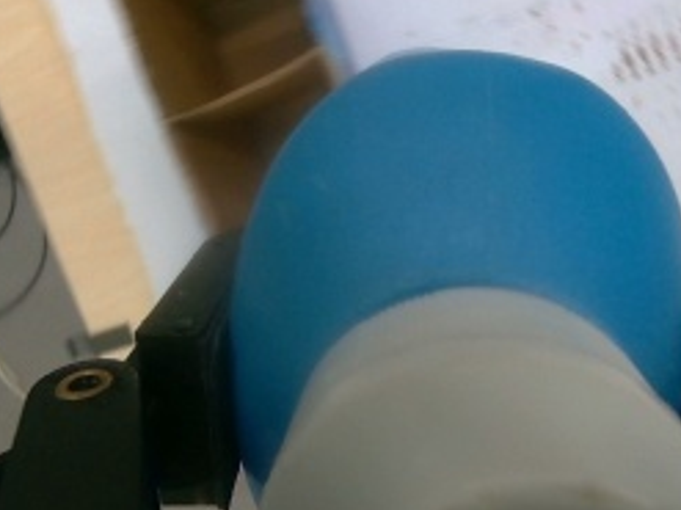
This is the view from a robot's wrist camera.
1. Find a bottle. Give the pixel, then the depth in centimeters. If something is missing from the image, reply 'none'.
461,241, 7 cm
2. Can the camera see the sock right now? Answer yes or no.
No
